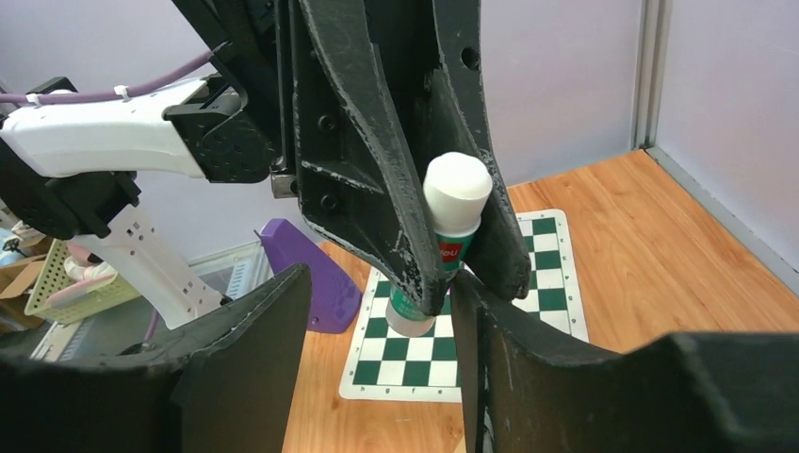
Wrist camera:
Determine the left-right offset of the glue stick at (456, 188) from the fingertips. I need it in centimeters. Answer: 2.1 to the right
